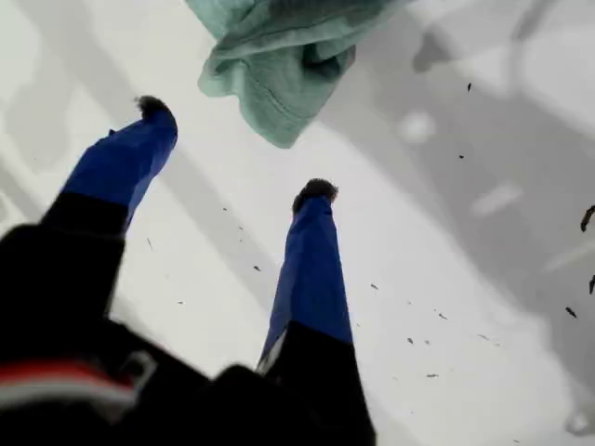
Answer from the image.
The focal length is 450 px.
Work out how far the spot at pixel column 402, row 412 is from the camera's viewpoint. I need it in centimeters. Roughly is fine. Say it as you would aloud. twenty-nine centimetres
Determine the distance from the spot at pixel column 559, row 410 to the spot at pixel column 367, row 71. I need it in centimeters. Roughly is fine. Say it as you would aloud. nineteen centimetres
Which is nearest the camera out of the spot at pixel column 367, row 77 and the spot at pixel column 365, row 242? the spot at pixel column 367, row 77
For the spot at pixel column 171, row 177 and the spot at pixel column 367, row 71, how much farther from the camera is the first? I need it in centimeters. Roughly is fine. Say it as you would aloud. eight centimetres
